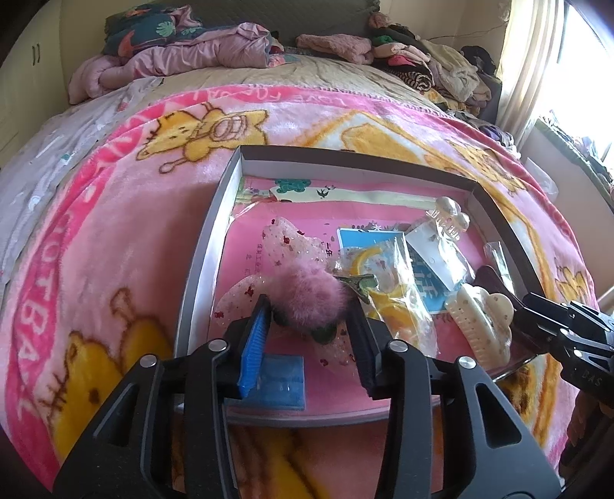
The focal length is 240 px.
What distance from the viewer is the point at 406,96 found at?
2.293ft

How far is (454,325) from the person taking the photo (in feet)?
0.514

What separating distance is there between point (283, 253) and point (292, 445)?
118 millimetres

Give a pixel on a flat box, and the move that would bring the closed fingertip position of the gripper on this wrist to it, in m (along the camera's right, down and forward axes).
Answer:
(200, 269), offset (-0.065, -0.020, 0.004)

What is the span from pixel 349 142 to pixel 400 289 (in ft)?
0.863

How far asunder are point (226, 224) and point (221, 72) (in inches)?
34.46

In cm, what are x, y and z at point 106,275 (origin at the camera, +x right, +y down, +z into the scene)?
(-16.7, 2.5, 14.3)

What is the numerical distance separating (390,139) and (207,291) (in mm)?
368

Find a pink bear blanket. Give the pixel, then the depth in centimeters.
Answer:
(115, 238), 16.7 centimeters

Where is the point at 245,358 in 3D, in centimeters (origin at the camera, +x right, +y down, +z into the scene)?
(-2.1, 3.9, 7.3)

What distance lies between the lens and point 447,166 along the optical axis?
0.337m

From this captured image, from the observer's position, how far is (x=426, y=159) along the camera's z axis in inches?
13.39

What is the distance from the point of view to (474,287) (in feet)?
0.487

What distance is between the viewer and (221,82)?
23.43 inches

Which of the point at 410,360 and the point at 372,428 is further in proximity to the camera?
the point at 372,428

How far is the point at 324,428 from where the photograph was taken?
110 millimetres

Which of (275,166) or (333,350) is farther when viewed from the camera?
(275,166)

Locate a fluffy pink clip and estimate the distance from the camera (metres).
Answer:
(311, 296), 0.109 metres

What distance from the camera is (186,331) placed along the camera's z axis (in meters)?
0.106

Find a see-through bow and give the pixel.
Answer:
(284, 242)

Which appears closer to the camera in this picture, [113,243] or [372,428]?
[372,428]
